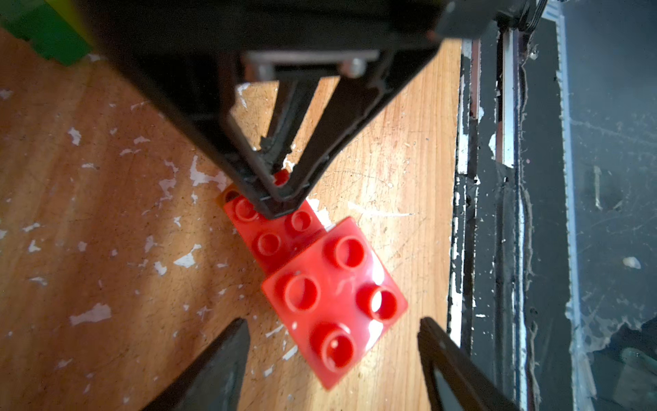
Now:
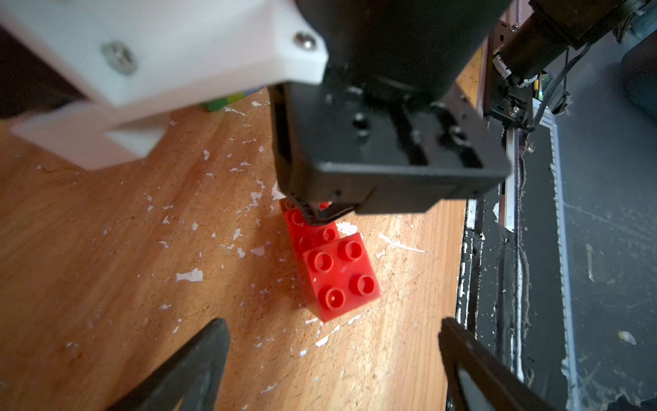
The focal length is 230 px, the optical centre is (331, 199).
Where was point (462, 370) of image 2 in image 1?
on the gripper
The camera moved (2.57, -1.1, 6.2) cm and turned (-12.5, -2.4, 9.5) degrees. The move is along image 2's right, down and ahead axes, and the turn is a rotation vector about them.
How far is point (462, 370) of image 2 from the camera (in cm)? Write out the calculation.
In image 1: it moves with the camera, so can't triangulate
Depth ≈ 7.9 cm
